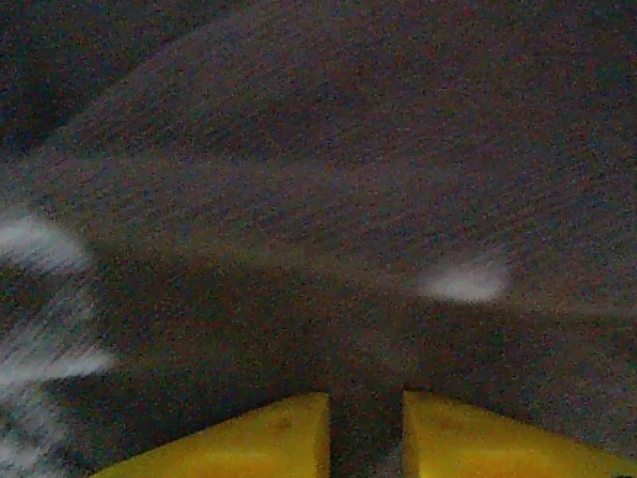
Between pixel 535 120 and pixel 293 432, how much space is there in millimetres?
53

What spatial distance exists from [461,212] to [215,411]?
0.162 ft

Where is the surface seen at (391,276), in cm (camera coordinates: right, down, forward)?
(1.1, 0.5, 8.5)

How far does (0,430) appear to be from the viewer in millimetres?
94

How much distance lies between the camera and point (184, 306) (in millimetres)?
86

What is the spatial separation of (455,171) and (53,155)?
0.054 m

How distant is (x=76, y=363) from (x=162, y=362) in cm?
1.3

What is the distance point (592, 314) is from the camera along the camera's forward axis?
88 mm

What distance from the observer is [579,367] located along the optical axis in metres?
0.092

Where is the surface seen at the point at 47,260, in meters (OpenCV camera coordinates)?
(-0.037, 0.003, 0.082)

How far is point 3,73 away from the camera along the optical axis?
7.2 centimetres

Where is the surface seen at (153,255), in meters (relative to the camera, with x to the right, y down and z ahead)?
(-0.023, 0.002, 0.083)

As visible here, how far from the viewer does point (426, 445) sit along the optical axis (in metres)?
0.072

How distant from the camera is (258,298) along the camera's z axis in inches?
3.37

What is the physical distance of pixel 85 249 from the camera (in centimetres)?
8.2

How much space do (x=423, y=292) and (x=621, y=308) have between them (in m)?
0.033

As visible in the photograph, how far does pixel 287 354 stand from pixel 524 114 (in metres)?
0.050

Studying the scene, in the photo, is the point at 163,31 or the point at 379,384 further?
the point at 379,384

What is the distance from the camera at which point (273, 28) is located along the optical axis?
7.1 centimetres
